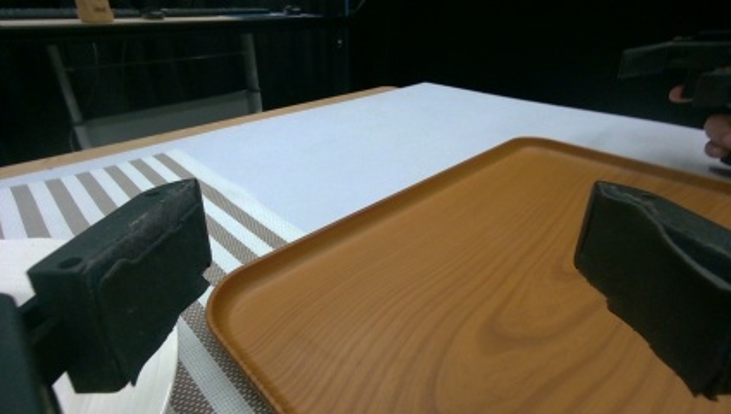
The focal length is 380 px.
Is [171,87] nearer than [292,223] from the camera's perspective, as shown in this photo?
No

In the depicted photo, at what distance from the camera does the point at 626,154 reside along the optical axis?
1.320ft

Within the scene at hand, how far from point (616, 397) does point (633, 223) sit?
0.12 m

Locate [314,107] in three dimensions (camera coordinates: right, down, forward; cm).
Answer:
(-7.8, -15.1, 56.9)

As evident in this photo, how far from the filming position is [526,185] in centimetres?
32.8

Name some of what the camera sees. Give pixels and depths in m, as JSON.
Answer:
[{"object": "plate", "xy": [19, 259], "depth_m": 0.180}, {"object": "tray", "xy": [449, 250], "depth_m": 0.241}]

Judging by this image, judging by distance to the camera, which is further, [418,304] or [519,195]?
[519,195]

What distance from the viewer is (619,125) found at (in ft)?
1.64

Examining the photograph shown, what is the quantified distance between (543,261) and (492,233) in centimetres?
3.9

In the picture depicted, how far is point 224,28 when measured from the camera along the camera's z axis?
1.14m

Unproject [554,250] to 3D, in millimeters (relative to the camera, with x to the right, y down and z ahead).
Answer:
(122, 28, 242)

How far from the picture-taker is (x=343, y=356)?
168 millimetres

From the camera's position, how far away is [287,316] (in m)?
0.19

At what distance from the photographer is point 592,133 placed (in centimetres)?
46.7

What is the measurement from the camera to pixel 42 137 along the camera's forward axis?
1.38 meters

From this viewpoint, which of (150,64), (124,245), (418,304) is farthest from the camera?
(150,64)

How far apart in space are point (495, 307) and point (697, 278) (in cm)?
14.3

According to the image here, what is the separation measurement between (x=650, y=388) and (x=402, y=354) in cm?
10.4
